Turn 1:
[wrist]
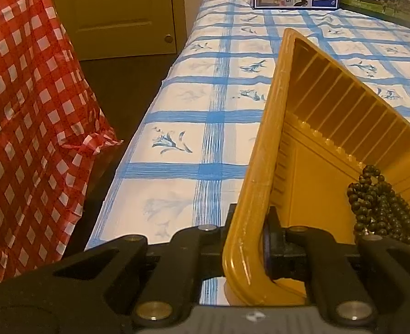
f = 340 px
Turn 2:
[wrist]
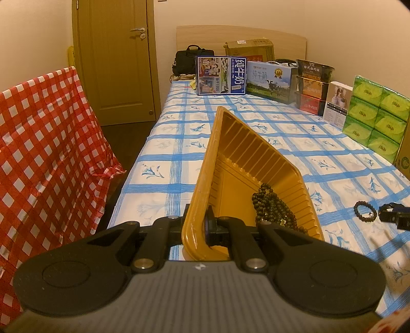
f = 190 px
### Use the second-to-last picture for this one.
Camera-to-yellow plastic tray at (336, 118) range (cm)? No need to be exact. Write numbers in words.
Thirty-three centimetres.

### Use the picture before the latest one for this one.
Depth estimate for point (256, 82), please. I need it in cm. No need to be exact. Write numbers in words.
Fifty-five centimetres.

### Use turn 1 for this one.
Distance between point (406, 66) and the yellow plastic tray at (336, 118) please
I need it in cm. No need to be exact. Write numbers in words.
Forty-one centimetres.

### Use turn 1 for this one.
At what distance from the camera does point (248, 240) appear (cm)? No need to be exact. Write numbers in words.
Eleven centimetres.

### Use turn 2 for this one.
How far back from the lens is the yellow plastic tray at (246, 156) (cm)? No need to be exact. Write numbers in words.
Thirty-four centimetres.

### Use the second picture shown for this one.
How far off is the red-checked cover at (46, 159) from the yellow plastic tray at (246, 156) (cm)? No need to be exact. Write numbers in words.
Fifty-five centimetres.

